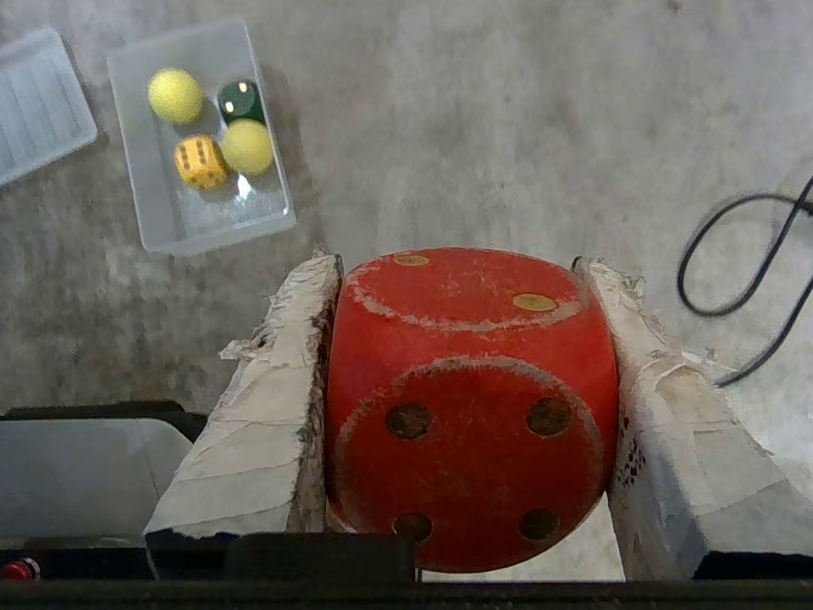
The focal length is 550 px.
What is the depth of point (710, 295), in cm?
66.8
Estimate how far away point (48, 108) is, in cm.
74.6
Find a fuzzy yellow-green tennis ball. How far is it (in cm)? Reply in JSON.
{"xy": [174, 85], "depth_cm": 67.9}
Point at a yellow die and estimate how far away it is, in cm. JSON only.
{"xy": [200, 166], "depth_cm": 66.9}
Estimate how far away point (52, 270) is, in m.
0.716
